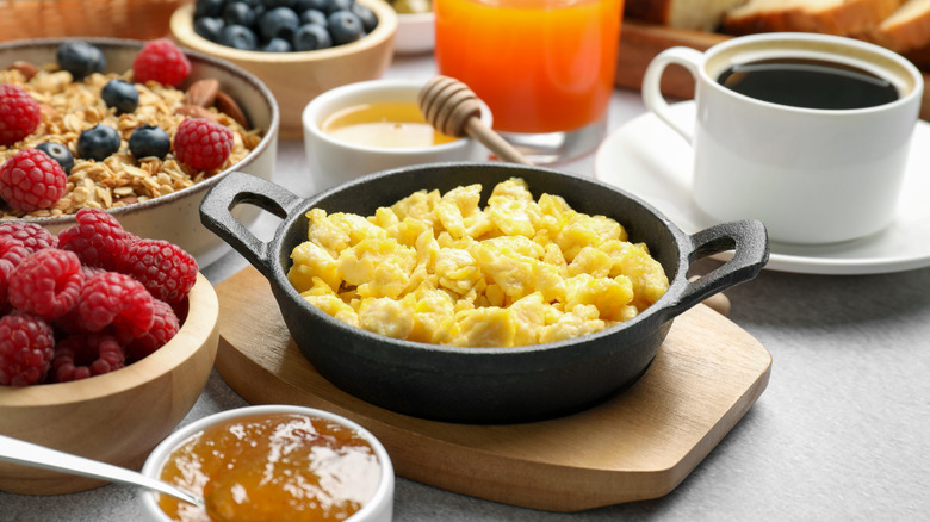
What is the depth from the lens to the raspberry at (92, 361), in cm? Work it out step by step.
Edges: (49, 372), (126, 360)
Actual size across the line of sight ≈ 2.6 cm
Size in the image = √((126 − 49)² + (372 − 360)²) = 78 px
Focal length ≈ 1960 px
Depth = focal length × actual size / size in the image = 1960 × 2.6 / 78 = 65.3 cm
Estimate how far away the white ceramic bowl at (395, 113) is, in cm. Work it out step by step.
Edges: (312, 185), (488, 152)
Actual size across the line of sight ≈ 7.6 cm
Size in the image = √((488 − 312)² + (185 − 152)²) = 179 px
Depth = focal length × actual size / size in the image = 1960 × 7.6 / 179 = 83.2 cm
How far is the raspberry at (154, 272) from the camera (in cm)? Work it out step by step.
Edges: (129, 248), (193, 286)
Actual size across the line of sight ≈ 2.6 cm
Size in the image = √((193 − 129)² + (286 − 248)²) = 74 px
Depth = focal length × actual size / size in the image = 1960 × 2.6 / 74 = 68.9 cm
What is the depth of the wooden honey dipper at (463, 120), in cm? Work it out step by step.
Edges: (437, 76), (526, 165)
Actual size across the line of sight ≈ 5.3 cm
Size in the image = √((526 − 437)² + (165 − 76)²) = 126 px
Depth = focal length × actual size / size in the image = 1960 × 5.3 / 126 = 82.4 cm
